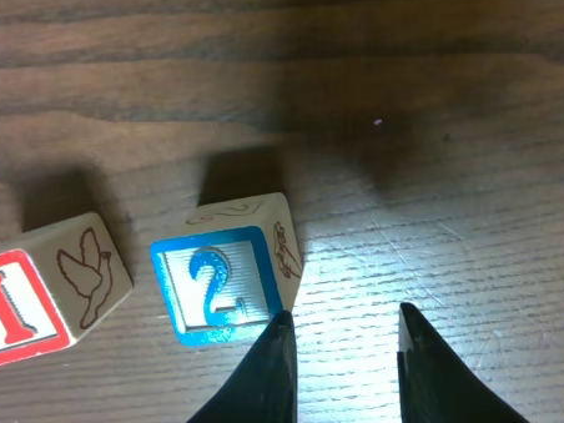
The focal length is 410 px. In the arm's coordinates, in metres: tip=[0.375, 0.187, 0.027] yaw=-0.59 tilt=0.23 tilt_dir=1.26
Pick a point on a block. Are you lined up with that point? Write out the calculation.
Block: at (34, 291)
Spot straight below the gripper: (343, 282)
Offset right in the image ≈ -0.078 m
Offset up in the image ≈ 0.009 m (as if seen from straight overhead; perspective puts the point's pixel below the landing spot)
Image right, in the arm's axes = (cos(yaw), sin(yaw)) = (cos(-0.59), sin(-0.59)) = (0.831, -0.556)
Image up, in the arm's axes = (-sin(yaw), cos(yaw)) = (0.556, 0.831)
Move = offset right × image right + offset up × image up = -0.078 × (0.831, -0.556) + 0.009 × (0.556, 0.831) = (-0.060, 0.051) m
Target = tip + move = (0.375, 0.187) + (-0.060, 0.051) = (0.315, 0.238) m
Distance to move = √((-0.060)² + 0.051²) = 0.079 m
Lined up (within 0.02 m)? 0.079 ≥ 0.02, so no
